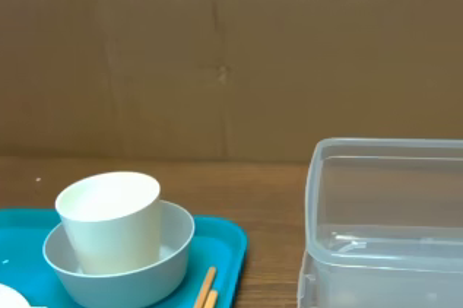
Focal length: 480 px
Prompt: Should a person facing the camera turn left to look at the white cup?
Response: No.

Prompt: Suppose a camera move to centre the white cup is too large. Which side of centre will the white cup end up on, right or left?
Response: Right.

